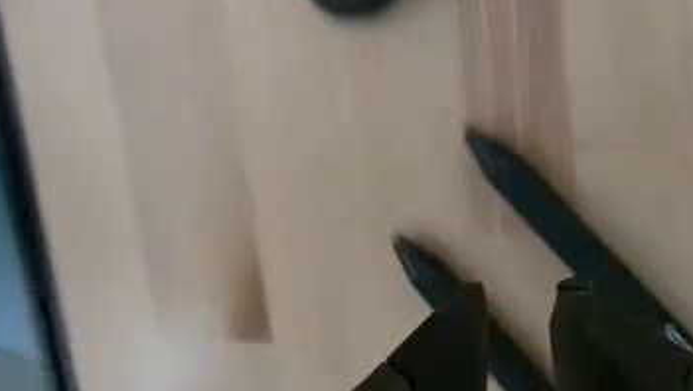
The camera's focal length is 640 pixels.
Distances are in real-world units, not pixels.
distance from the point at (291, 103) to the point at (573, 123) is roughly three inches
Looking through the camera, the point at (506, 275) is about six inches away.
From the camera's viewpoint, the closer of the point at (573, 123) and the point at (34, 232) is the point at (573, 123).
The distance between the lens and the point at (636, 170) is five inches.
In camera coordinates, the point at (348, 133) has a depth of seven inches.
